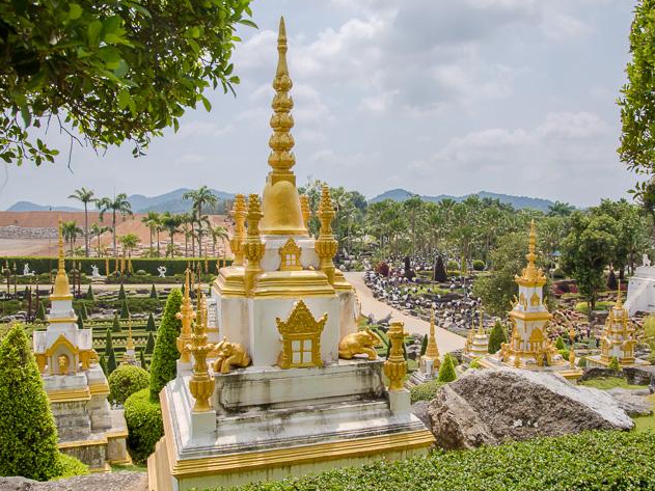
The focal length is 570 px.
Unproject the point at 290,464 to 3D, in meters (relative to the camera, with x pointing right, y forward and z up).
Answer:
(-0.50, 7.64, -2.94)

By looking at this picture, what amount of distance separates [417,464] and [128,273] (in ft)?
198

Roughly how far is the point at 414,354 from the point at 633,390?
17.1 m

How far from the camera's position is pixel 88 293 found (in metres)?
48.0

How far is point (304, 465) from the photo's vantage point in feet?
25.3

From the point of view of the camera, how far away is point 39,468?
11.9m

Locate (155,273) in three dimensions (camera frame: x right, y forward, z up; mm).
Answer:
(-19736, 65744, -3214)

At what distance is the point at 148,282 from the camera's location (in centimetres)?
6075

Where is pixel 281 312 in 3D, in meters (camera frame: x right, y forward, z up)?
(-0.68, 8.58, -1.02)

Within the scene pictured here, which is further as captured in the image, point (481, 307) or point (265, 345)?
point (481, 307)

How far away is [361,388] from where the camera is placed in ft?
28.3

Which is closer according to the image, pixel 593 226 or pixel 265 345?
pixel 265 345

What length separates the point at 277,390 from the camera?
827 cm

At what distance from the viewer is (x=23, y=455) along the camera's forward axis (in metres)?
11.8

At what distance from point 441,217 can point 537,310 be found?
54942 mm

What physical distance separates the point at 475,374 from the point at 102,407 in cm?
1119

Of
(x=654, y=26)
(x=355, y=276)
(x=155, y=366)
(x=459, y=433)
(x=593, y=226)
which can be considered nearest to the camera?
(x=654, y=26)

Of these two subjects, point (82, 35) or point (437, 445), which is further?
point (437, 445)

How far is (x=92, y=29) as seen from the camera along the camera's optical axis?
323 centimetres

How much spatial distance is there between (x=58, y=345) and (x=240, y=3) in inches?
568

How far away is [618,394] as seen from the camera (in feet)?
49.8

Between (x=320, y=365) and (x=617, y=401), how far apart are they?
959cm

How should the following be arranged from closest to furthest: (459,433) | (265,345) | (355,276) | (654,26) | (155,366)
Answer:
(654,26)
(265,345)
(459,433)
(155,366)
(355,276)
